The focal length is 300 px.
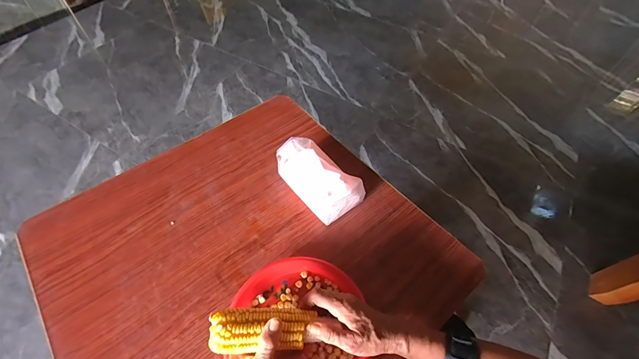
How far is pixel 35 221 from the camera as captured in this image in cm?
52.7

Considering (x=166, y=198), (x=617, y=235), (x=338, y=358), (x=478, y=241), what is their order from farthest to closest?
(x=617, y=235), (x=478, y=241), (x=166, y=198), (x=338, y=358)

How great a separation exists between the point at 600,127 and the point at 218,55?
2.515 meters

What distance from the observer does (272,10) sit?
2.204 meters

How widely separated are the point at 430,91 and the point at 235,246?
160.0 centimetres

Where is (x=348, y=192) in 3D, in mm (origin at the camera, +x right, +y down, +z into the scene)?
(48, 21, 500)

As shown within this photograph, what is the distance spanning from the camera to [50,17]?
1989 millimetres

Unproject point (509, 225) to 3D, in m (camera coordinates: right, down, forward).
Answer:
(0.737, 0.177, 1.161)

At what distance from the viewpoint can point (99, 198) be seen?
1.849 ft

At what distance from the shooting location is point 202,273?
496 millimetres

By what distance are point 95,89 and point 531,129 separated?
91.99 inches

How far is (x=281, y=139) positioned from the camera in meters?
0.673

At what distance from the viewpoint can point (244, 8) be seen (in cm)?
215.9

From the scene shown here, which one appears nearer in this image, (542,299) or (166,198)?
(166,198)

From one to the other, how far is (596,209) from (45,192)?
2.247 m

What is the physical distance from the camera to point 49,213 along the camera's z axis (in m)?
0.538

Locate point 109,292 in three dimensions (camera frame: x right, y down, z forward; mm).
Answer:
(-330, 178, 472)

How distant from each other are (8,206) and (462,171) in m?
1.785

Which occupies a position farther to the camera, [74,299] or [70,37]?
[70,37]

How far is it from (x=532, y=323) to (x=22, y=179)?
6.126ft

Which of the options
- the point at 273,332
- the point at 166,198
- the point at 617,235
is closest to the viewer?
the point at 273,332

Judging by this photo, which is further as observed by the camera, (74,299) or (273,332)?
(74,299)

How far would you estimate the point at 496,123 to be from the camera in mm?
1670
